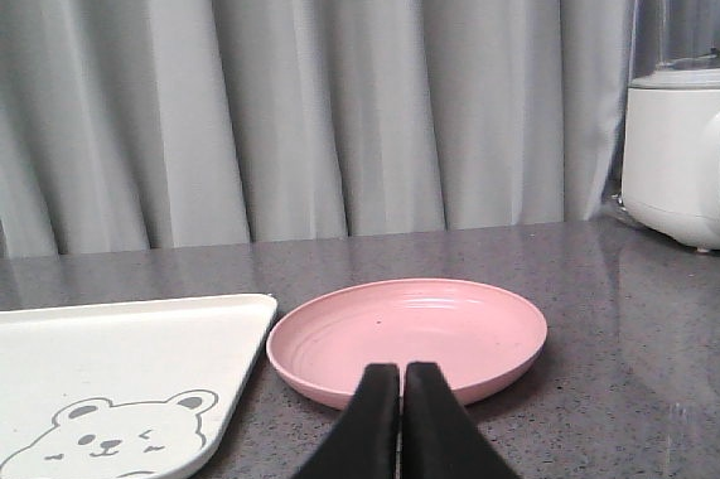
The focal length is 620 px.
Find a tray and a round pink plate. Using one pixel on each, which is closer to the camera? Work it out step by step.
Tray: at (119, 397), depth ≈ 43.2 cm
Round pink plate: at (477, 329), depth ≈ 49.0 cm
Depths: 43.2 < 49.0
Closer: tray
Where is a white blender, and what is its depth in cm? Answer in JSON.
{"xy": [715, 124], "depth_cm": 58.9}
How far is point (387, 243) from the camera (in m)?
0.782
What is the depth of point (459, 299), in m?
0.530
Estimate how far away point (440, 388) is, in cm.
10.4
